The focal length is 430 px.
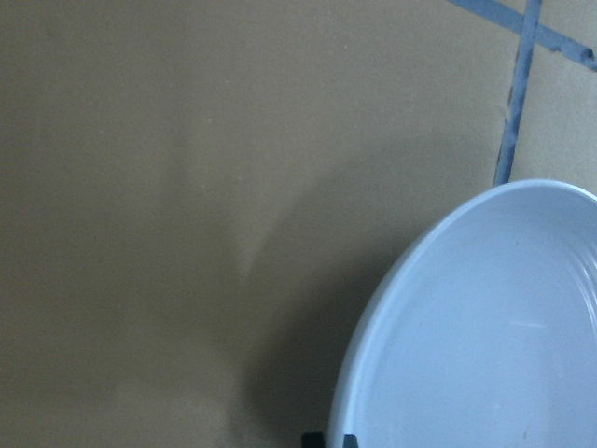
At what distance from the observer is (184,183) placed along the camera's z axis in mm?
151

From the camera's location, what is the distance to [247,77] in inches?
6.15

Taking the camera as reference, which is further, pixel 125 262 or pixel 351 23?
pixel 351 23

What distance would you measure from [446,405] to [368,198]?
0.10 m

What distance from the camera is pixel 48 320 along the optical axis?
13.8cm

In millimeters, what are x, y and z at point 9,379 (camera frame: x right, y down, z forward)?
(-91, 48, 135)

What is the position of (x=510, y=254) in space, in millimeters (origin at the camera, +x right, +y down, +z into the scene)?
(94, 12, 193)

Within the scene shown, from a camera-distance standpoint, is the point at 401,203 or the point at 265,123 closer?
the point at 265,123

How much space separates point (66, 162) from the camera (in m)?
0.14

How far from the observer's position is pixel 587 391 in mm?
217

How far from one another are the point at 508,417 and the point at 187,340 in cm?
15.2

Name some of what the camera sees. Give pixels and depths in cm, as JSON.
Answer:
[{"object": "plate", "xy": [485, 345], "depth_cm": 19.6}]

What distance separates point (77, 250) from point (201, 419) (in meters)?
0.08

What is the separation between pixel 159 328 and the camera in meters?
0.15

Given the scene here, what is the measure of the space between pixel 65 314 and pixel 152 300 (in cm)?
2.7

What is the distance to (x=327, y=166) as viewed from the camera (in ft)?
0.57

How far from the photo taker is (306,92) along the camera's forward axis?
0.544 feet

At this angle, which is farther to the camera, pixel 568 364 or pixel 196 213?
pixel 568 364
